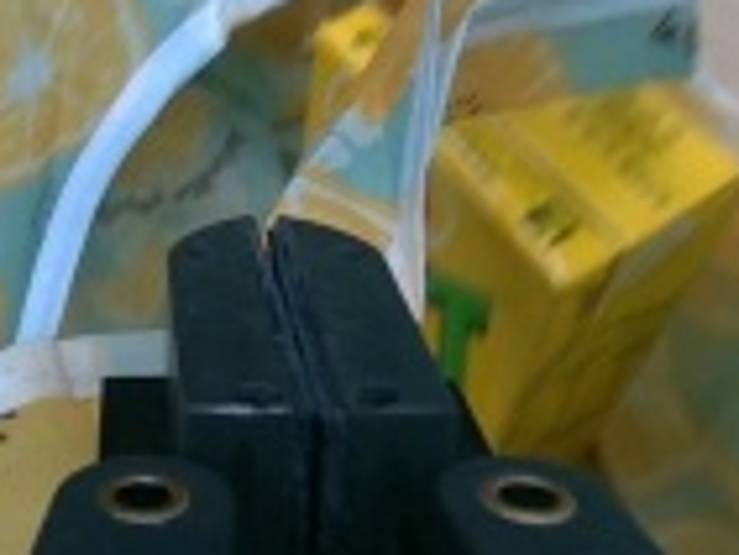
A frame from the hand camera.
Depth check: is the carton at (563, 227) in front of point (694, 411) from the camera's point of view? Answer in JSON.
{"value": true}

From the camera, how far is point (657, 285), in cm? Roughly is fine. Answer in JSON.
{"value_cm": 20}

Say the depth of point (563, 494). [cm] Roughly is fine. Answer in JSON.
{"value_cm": 7}

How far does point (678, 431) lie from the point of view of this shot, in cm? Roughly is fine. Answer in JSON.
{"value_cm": 24}

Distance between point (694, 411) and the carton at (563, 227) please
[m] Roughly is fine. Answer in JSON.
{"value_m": 0.08}

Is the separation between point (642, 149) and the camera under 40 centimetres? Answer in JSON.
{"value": true}

